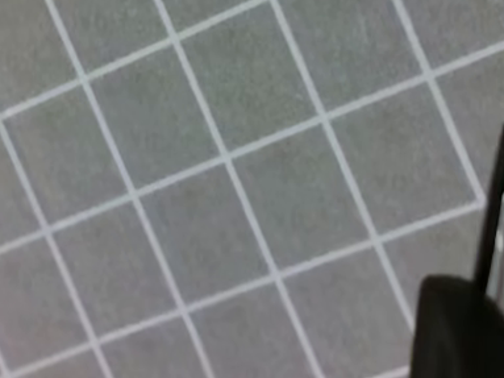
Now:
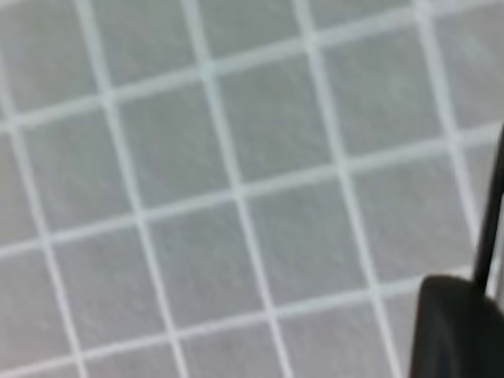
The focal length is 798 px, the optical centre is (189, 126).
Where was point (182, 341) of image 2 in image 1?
[193, 315]
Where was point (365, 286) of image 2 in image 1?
[366, 237]
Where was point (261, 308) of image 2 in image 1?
[266, 273]
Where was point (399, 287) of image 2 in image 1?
[401, 233]
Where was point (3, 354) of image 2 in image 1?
[21, 349]
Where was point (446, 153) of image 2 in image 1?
[426, 90]
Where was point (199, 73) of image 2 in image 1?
[169, 41]
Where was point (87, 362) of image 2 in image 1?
[103, 348]
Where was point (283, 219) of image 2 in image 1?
[274, 178]
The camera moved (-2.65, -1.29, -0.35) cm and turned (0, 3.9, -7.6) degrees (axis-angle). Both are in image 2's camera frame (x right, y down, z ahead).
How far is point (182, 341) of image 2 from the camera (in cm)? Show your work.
Same point in image 1: (193, 315)
Lens distortion: small
Corrected for the turn = (193, 315) rotated by (0, -3.9, 7.6) degrees = (114, 311)
Shift in x = 114 - 182 = -68 px
Pixels from centre = 114 - 189 = -75 px
Depth = (focal length * move right - pixels from centre * move ahead) / shift = (798 * (-2.65) - (-75) * (-0.35)) / (-68) = (-2114.7 - 26.25) / (-68) = -2140.95 / (-68) = 31.5 cm
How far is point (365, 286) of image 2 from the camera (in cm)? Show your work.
Same point in image 1: (366, 237)
Lens distortion: small
Corrected for the turn = (366, 237) rotated by (0, -3.9, 7.6) degrees = (294, 254)
Shift in x = 294 - 365 = -71 px
Pixels from centre = 294 - 189 = 105 px
Depth = (focal length * move right - pixels from centre * move ahead) / shift = (798 * (-2.65) - 105 * (-0.35)) / (-71) = (-2114.7 - (-36.75)) / (-71) = -2077.95 / (-71) = 29.3 cm
